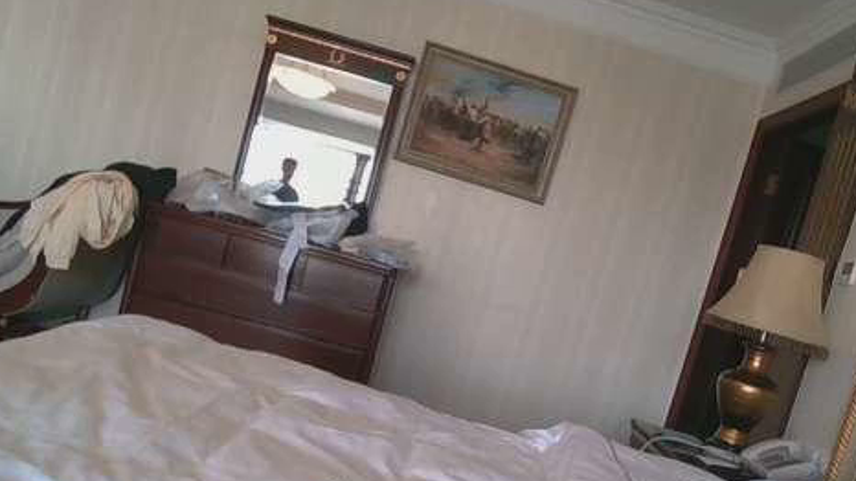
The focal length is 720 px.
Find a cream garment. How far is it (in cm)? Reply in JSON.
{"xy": [90, 208], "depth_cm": 290.8}
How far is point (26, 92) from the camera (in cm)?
359.3
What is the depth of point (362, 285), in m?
3.27
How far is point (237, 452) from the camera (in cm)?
109.0
